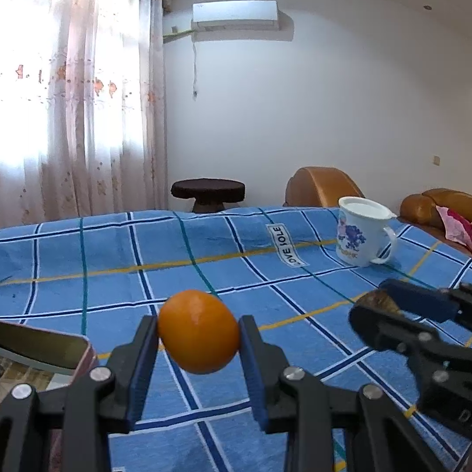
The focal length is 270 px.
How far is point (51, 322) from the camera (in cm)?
25.8
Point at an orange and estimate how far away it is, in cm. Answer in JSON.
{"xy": [199, 331], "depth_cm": 10.5}
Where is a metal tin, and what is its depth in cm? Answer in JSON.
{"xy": [30, 337], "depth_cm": 18.4}
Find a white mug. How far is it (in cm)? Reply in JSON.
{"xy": [363, 232], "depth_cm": 35.8}
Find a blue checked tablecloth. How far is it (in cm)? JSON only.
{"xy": [100, 271], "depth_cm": 35.6}
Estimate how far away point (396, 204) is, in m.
2.118
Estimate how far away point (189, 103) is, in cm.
225.0
